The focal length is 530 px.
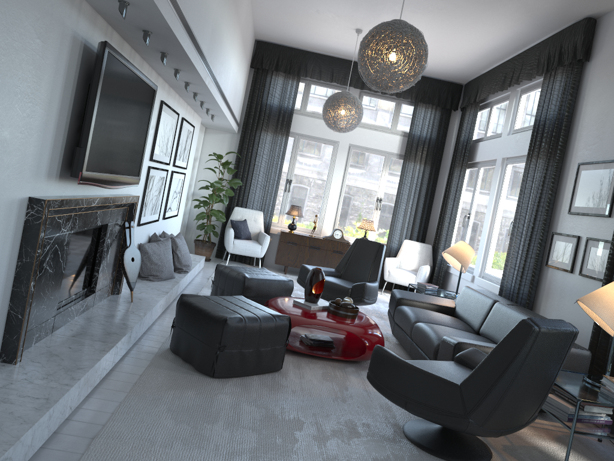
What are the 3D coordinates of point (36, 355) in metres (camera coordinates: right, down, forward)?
(-1.31, 0.71, 2.58)

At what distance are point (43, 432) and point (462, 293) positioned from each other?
3907 mm

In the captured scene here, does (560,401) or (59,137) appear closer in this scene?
(59,137)

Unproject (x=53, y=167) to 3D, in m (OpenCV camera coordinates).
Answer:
(-1.24, -0.20, 2.59)

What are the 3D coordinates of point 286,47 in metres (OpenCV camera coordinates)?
(-0.30, -2.39, 7.85)

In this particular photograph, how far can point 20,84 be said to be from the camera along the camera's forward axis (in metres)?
2.13

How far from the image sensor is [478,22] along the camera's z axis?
5581 mm

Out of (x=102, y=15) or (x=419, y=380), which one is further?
(x=102, y=15)

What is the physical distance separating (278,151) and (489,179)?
3.02m

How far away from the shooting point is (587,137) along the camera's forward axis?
473 cm

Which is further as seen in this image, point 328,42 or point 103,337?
point 328,42

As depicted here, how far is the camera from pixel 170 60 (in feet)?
11.8

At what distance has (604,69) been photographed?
4.67 meters

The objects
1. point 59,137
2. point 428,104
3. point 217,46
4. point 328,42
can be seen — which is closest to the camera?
point 59,137

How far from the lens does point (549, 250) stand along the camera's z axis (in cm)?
496

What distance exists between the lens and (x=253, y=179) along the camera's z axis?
26.0 feet

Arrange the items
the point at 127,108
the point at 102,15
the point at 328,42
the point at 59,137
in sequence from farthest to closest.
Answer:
1. the point at 328,42
2. the point at 127,108
3. the point at 102,15
4. the point at 59,137

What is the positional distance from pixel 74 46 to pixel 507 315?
347cm

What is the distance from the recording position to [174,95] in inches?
196

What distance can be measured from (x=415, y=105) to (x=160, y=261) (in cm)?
483

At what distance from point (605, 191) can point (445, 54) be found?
3.23 m

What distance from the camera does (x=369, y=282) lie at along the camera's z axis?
5.66 metres

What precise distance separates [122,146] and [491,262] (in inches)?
183
